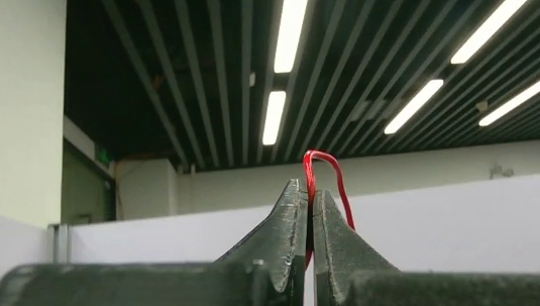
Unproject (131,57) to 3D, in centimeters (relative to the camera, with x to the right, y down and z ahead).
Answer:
(-79.7, -56.0, 261.1)

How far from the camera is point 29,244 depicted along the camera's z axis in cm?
73.1

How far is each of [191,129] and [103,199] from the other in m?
0.955

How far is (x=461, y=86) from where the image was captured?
11.360 feet

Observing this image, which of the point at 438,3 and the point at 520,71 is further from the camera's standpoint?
the point at 520,71

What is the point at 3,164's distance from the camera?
3.793 ft

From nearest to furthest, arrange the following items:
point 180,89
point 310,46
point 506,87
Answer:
point 310,46, point 180,89, point 506,87

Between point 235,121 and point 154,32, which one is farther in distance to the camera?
point 235,121

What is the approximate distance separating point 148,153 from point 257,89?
1.527 meters

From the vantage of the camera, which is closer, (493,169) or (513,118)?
(513,118)

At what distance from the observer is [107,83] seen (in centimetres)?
302.7

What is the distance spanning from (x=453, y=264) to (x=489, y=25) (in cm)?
228.5

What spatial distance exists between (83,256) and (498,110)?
13.138 feet

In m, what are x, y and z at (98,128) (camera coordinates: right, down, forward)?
(-1.365, -0.197, 3.640)

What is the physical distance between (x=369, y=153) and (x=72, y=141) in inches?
113.64

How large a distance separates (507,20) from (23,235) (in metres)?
2.785

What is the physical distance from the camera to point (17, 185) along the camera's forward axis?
3.964 ft

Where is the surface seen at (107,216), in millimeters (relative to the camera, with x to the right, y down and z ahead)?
(-1398, 550, 3949)

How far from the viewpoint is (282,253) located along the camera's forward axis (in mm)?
88

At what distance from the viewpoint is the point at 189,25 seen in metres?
2.455

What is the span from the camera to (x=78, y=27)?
2435mm

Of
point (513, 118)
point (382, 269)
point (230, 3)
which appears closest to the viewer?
point (382, 269)

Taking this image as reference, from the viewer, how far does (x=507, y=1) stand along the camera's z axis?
7.777ft
